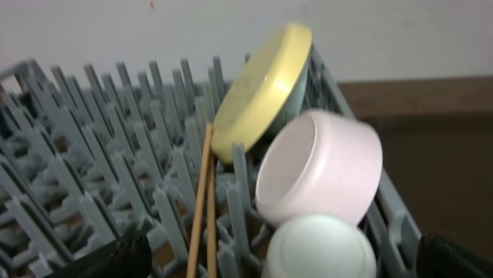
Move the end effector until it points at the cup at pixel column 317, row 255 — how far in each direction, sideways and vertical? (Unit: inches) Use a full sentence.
Before approaching the cup at pixel column 317, row 255, the arm must first move 0.8 inches right and 1.7 inches down.
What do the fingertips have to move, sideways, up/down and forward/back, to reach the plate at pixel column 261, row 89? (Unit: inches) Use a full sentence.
I can touch the plate at pixel column 261, row 89 with my fingertips by moving 0.6 inches left, 0.2 inches up and 7.3 inches forward.
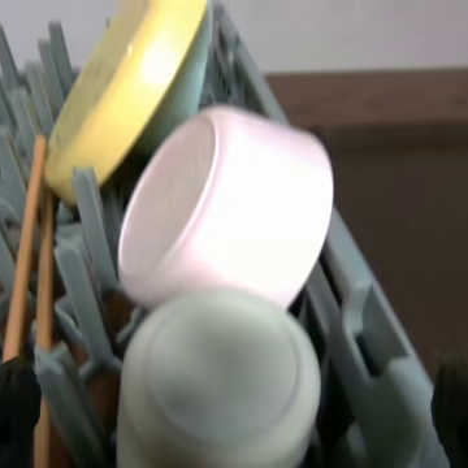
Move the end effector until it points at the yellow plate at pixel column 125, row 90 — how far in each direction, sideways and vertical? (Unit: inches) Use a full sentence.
Before approaching the yellow plate at pixel column 125, row 90, the arm must first move 2.0 inches left and 1.8 inches up.
